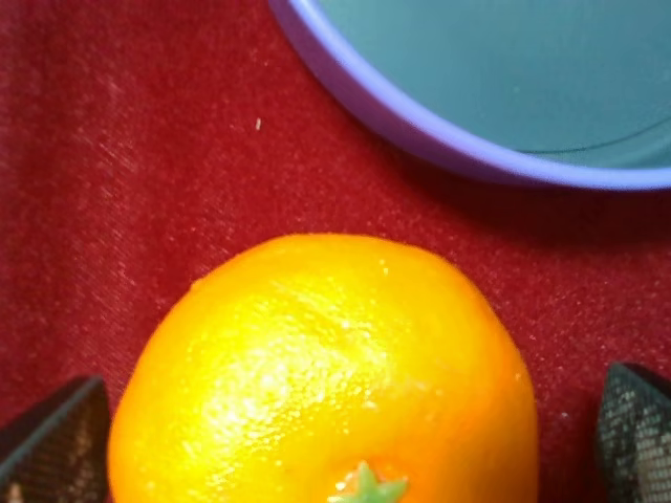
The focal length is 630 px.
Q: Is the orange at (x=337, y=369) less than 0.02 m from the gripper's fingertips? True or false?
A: False.
